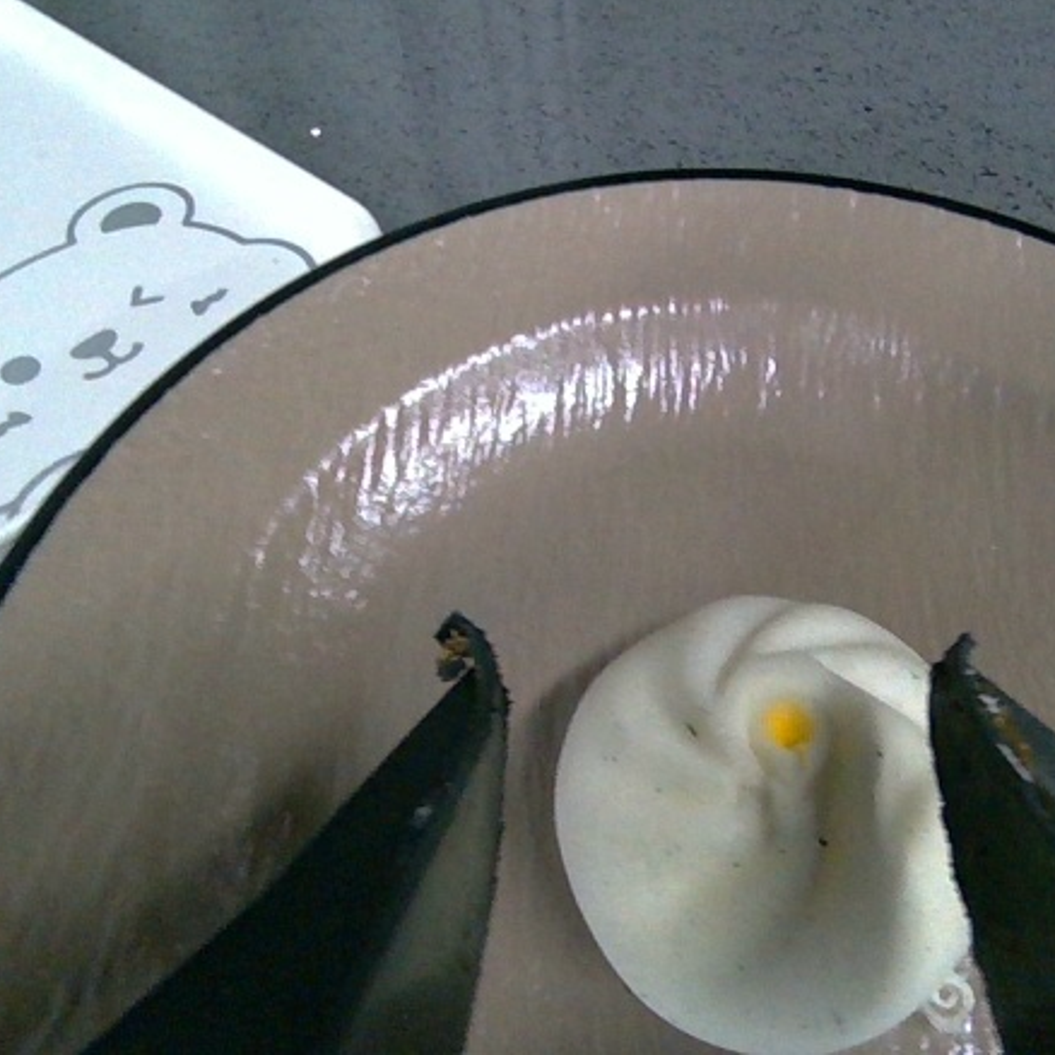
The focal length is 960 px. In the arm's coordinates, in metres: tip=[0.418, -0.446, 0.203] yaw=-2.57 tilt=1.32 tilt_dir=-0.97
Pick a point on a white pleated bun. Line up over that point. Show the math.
White pleated bun: at (767, 824)
Spot straight below the gripper: (706, 771)
Gap right in the image ≈ 0.006 m
Gap up in the image ≈ -0.007 m
Image right, in the arm's axes = (cos(yaw), sin(yaw)) = (cos(-2.57), sin(-2.57)) = (-0.841, -0.541)
Image up, in the arm's axes = (-sin(yaw), cos(yaw)) = (0.541, -0.841)
Move = gap right × image right + gap up × image up = 0.006 × (-0.841, -0.541) + (-0.007) × (0.541, -0.841) = (-0.009, 0.003) m
Target = tip + move = (0.418, -0.446) + (-0.009, 0.003) = (0.409, -0.443) m
Length of the move = √((-0.009)² + 0.003²) = 0.009 m
Lined up already (within 0.02 m)? 0.009 < 0.02, so yes
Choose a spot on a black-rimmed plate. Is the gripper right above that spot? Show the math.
Black-rimmed plate: at (815, 432)
Spot straight below the gripper: (706, 771)
Gap right in the image ≈ 0.026 m
Gap up in the image ≈ 0.082 m
Image right, in the arm's axes = (cos(yaw), sin(yaw)) = (cos(-2.57), sin(-2.57)) = (-0.841, -0.541)
Image up, in the arm's axes = (-sin(yaw), cos(yaw)) = (0.541, -0.841)
Move = gap right × image right + gap up × image up = 0.026 × (-0.841, -0.541) + 0.082 × (0.541, -0.841) = (0.022, -0.083) m
Target = tip + move = (0.418, -0.446) + (0.022, -0.083) = (0.440, -0.529) m
Length of the move = √(0.022² + (-0.083)²) = 0.086 m
Lined up (within 0.02 m)? 0.086 ≥ 0.02, so no
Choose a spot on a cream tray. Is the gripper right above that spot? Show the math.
Cream tray: at (20, 309)
Spot straight below the gripper: (706, 771)
Gap right in the image ≈ -0.177 m
Gap up in the image ≈ 0.160 m
Image right, in the arm's axes = (cos(yaw), sin(yaw)) = (cos(-2.57), sin(-2.57)) = (-0.841, -0.541)
Image up, in the arm's axes = (-sin(yaw), cos(yaw)) = (0.541, -0.841)
Move = gap right × image right + gap up × image up = -0.177 × (-0.841, -0.541) + 0.160 × (0.541, -0.841) = (0.235, -0.039) m
Target = tip + move = (0.418, -0.446) + (0.235, -0.039) = (0.653, -0.485) m
Length of the move = √(0.235² + (-0.039)²) = 0.238 m
Lined up (within 0.02 m)? 0.238 ≥ 0.02, so no
